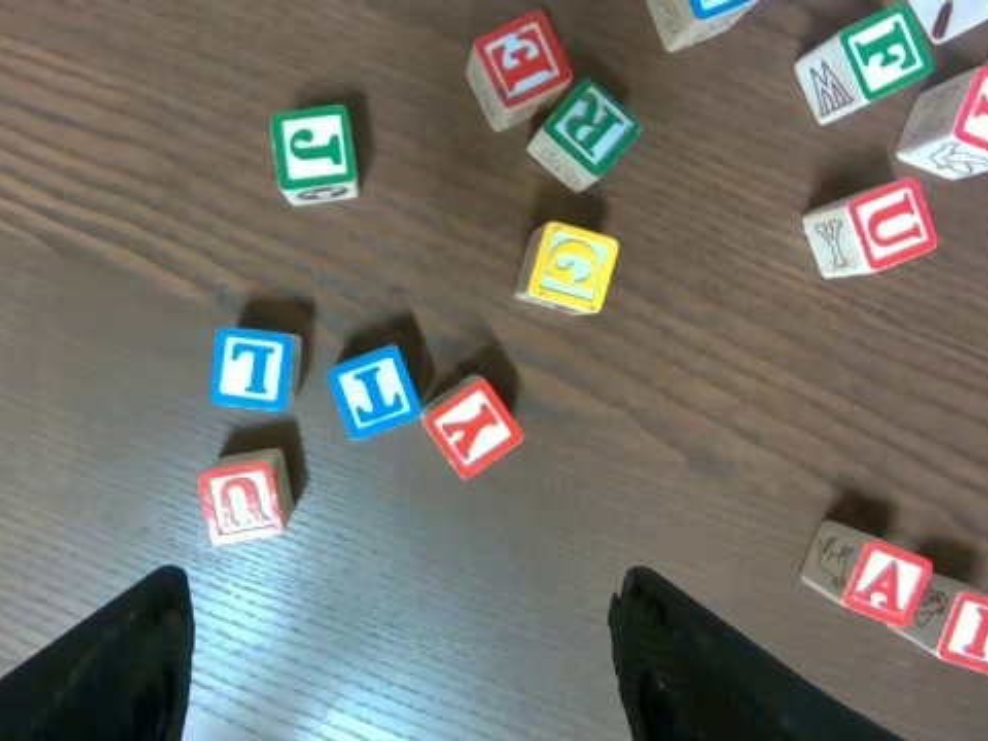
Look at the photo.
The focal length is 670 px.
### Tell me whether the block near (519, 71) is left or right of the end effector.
right

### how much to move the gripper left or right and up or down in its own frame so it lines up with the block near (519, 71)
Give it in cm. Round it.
right: 5 cm, up: 6 cm

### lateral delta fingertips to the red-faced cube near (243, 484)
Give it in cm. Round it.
left: 6 cm

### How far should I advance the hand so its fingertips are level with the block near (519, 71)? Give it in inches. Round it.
8 in

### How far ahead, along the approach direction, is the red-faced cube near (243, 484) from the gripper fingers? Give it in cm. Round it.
15 cm

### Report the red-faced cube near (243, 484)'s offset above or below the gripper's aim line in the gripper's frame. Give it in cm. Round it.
down: 9 cm

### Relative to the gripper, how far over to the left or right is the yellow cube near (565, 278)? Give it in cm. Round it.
right: 7 cm

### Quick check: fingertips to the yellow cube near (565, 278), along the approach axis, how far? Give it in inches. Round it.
7 in

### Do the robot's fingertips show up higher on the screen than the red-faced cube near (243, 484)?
no

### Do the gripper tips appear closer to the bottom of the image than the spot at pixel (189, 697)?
no

